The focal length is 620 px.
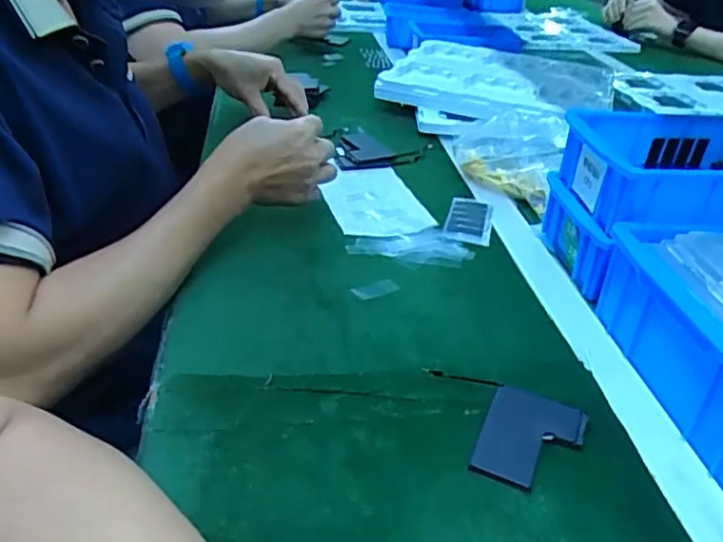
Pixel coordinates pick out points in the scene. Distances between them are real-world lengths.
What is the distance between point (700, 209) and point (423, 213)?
254 mm

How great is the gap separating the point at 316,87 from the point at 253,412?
643mm

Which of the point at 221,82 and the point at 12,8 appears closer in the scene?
the point at 12,8

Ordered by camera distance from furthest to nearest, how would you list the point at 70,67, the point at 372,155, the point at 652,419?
the point at 372,155 → the point at 70,67 → the point at 652,419

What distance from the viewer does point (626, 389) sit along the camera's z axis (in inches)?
17.28

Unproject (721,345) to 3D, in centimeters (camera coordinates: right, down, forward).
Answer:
(20.4, 4.2, 35.2)

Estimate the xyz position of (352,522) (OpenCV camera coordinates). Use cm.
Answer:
(-0.5, 13.2, 32.6)

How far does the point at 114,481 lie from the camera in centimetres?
26.5

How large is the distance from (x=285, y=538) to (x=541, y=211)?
457mm

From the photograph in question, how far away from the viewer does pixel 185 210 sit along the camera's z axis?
45.4 cm

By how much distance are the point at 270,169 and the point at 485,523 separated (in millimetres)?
326

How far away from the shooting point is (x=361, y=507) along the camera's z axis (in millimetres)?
334

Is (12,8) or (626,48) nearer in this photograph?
(12,8)

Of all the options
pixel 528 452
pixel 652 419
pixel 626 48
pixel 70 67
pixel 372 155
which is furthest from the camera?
pixel 626 48

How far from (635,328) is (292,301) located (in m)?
0.26

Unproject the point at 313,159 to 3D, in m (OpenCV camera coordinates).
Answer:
(-0.041, -0.095, 0.529)

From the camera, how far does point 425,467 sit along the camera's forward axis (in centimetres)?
36.2

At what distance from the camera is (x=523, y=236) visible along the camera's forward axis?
0.62 m

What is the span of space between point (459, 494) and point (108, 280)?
0.27 m

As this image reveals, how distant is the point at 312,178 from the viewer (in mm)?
543

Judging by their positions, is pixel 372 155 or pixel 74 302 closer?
pixel 74 302

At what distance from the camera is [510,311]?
19.98 inches

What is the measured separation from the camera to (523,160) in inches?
27.44
